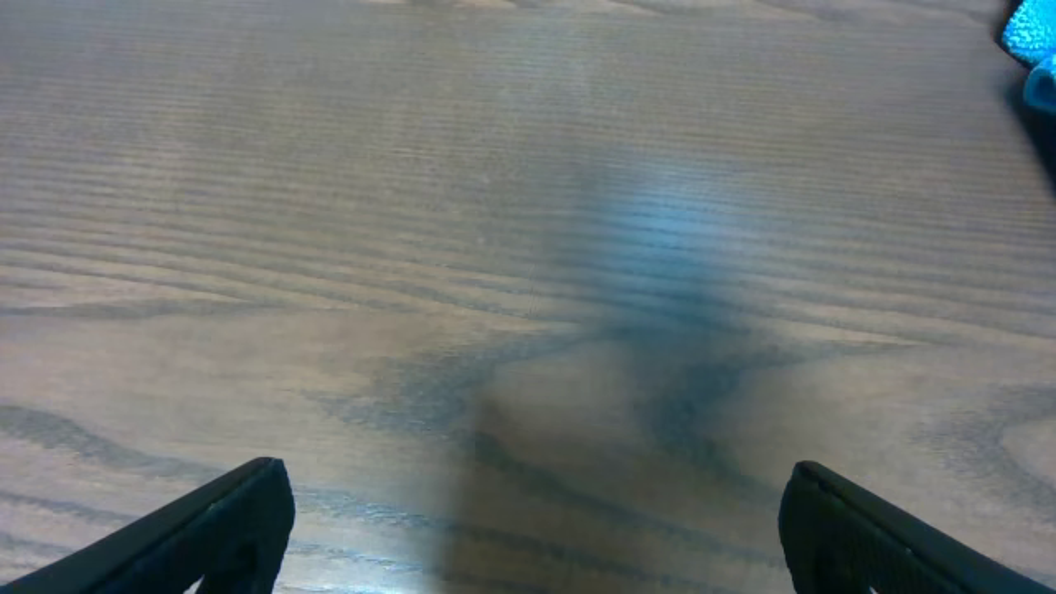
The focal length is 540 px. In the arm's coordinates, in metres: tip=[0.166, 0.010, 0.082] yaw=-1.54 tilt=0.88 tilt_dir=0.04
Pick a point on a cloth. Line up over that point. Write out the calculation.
Cloth: at (1028, 38)
Where the gripper would land: (530, 513)
Offset right in the picture ≈ 0.243 m
Offset up in the picture ≈ 0.218 m
Picture right, in the arm's axes = (cos(yaw), sin(yaw)) = (cos(-1.54), sin(-1.54)) = (0.031, -1.000)
Picture up, in the arm's axes = (-sin(yaw), cos(yaw)) = (1.000, 0.031)
Move = offset right * picture right + offset up * picture up = 0.243 * (0.031, -1.000) + 0.218 * (1.000, 0.031) = (0.226, -0.236) m
Target = tip + move = (0.166, 0.010) + (0.226, -0.236) = (0.392, -0.226) m
Length of the move = sqrt(0.226^2 + (-0.236)^2) = 0.327 m
Lined up before the move (within 0.02 m)? 0.327 >= 0.02, so no
